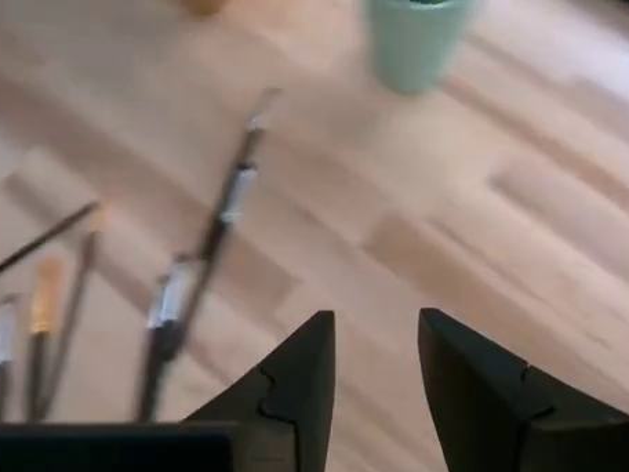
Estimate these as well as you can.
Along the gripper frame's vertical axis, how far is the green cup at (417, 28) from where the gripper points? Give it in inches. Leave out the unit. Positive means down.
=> -3.3
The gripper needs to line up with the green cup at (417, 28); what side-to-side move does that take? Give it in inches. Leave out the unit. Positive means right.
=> 1.3
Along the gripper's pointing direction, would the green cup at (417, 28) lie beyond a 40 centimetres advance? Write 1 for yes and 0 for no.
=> 0
